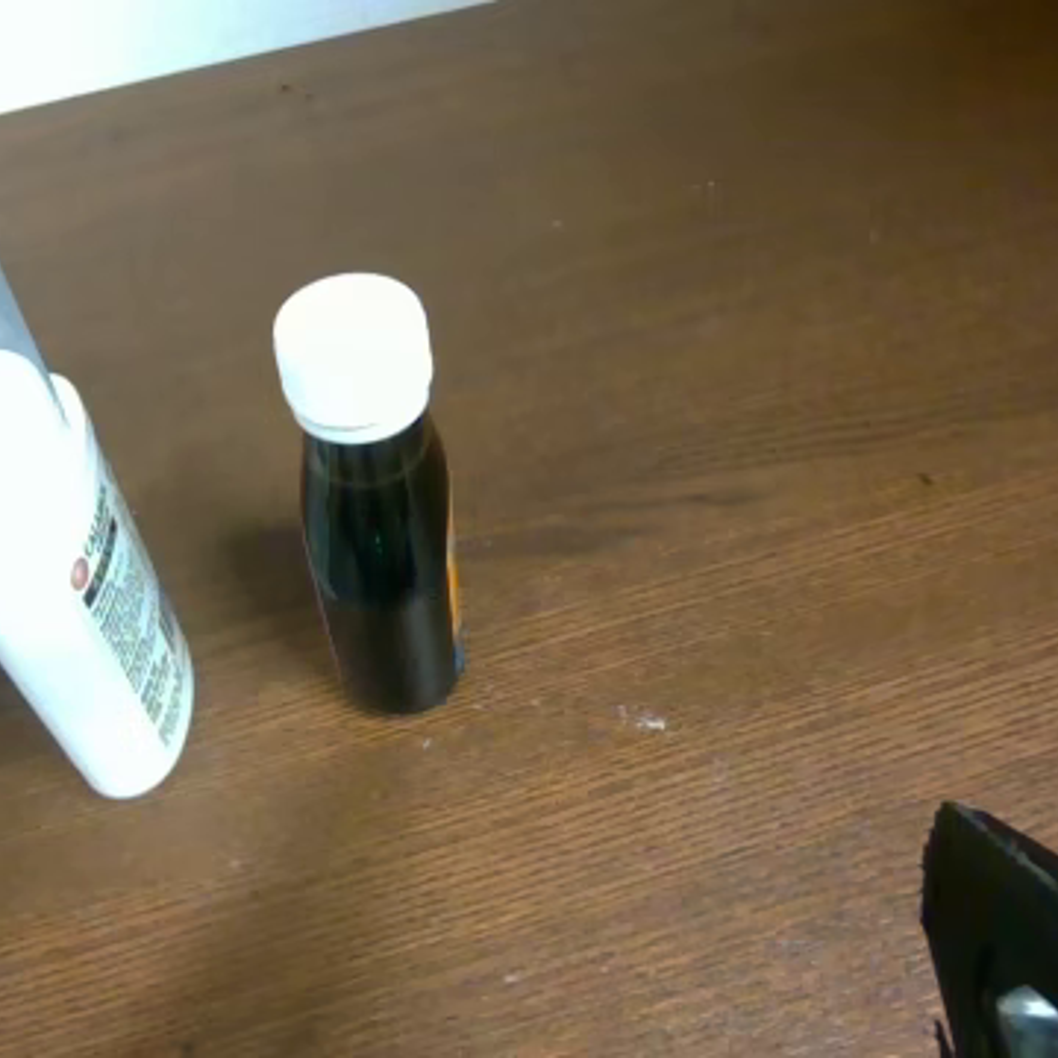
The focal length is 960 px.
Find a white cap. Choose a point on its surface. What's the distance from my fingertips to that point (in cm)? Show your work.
Where the fingertips would meet: at (389, 875), depth ≈ 9.5 cm
White cap: at (351, 321), depth ≈ 18.4 cm
Forward = object depth − fingertip depth = 18.4 − 9.5 = 8.9 cm
Right of the fingertips ≈ -0.7 cm
Down from the fingertips ≈ -7.4 cm
Straight-line distance = √(forward² + right² + down²) = √(8.9² + (-0.7)² + (-7.4)²) = 11.6 cm
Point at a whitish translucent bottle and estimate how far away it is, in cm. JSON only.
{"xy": [30, 533], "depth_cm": 18.1}
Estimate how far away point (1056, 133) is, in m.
0.41
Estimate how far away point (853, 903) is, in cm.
20.8
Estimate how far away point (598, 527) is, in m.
0.29
